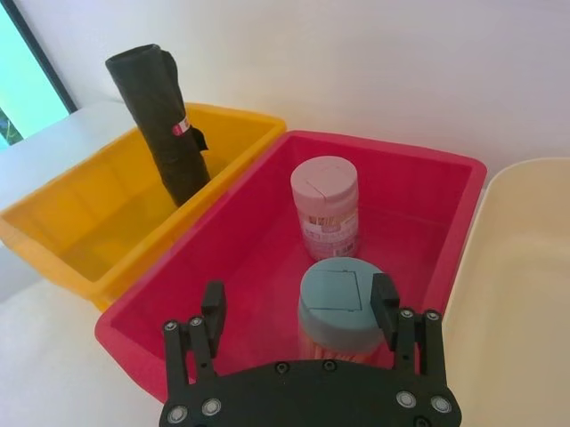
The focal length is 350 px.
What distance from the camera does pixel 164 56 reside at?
0.301m

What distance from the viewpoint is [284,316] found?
272mm

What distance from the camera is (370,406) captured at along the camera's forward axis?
9.8 centimetres

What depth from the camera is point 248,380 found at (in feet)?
0.355

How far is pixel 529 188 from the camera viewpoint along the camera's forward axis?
0.256m

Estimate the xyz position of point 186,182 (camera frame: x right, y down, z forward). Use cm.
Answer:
(-10.2, -3.2, 35.7)

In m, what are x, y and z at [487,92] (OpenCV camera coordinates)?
(0.170, -0.103, 0.293)

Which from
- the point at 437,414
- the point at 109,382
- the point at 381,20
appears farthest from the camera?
the point at 381,20

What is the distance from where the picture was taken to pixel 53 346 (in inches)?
11.41

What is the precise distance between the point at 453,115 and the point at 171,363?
0.310 m

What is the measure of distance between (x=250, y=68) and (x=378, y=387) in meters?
0.396

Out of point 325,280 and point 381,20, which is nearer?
point 325,280

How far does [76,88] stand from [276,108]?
1.765ft

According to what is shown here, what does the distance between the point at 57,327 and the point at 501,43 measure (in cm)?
43.2

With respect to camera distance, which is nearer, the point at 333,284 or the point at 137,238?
the point at 333,284

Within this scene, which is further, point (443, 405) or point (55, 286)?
point (55, 286)

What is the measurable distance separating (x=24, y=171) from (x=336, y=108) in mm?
469

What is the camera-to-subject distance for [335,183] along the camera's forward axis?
9.82 inches

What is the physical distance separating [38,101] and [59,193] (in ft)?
2.242

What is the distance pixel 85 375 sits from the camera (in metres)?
0.267

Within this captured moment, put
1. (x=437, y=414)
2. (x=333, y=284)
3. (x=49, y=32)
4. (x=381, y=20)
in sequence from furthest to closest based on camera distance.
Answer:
(x=49, y=32), (x=381, y=20), (x=333, y=284), (x=437, y=414)

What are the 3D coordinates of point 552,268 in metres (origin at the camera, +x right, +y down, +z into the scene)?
(0.202, 0.041, 0.263)

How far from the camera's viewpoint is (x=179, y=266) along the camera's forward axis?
24.9 centimetres
